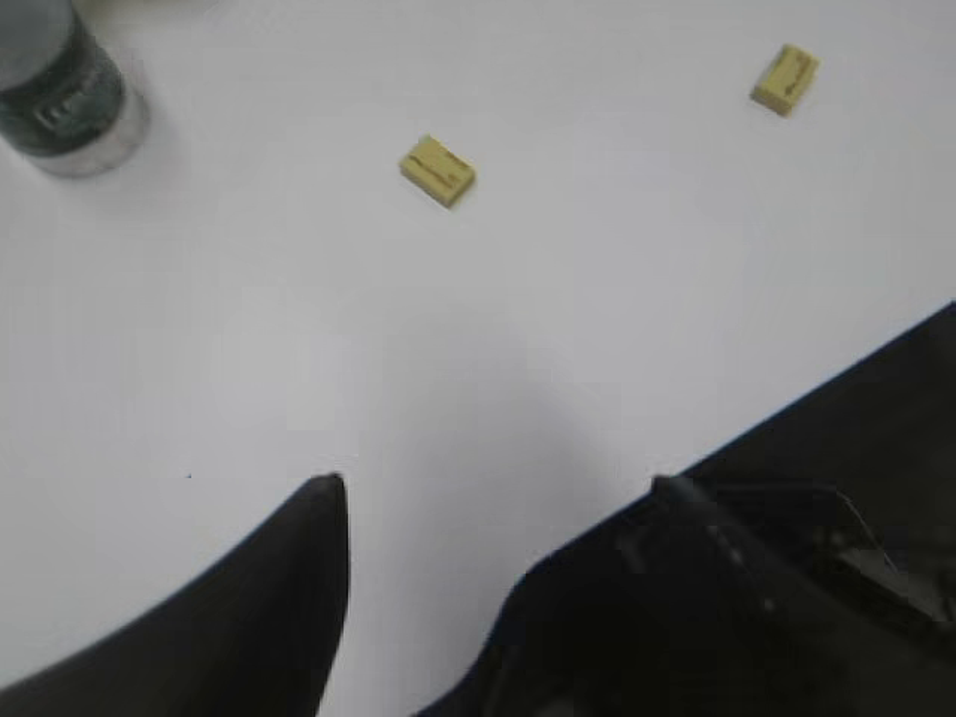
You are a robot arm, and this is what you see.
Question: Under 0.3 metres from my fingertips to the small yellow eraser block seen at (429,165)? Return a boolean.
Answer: true

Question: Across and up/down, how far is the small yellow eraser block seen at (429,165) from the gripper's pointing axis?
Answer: 0.028 metres to the left, then 0.025 metres up

